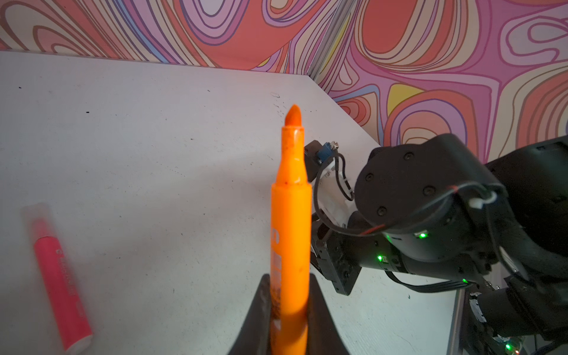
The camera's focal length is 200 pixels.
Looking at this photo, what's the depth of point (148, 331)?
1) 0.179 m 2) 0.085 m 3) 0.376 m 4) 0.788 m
1)
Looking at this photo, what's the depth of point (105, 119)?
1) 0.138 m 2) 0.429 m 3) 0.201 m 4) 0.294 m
4)
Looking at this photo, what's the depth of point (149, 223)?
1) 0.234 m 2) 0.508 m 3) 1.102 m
1)
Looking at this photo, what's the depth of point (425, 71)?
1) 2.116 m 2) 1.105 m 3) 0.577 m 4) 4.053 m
3)
